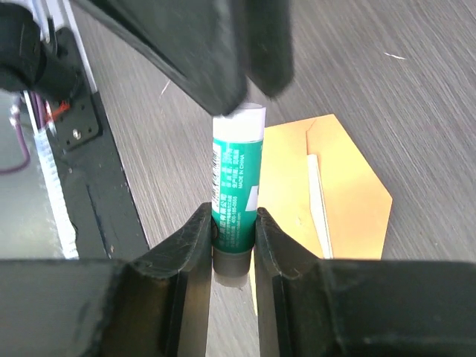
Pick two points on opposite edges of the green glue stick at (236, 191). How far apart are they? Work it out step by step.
Real size ≈ 1.8 cm
Edge pixels: (213, 191), (257, 191)
Size in the image = 257 − 213 = 44 px
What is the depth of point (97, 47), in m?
0.446
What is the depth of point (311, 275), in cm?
4.2
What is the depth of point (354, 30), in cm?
35.3
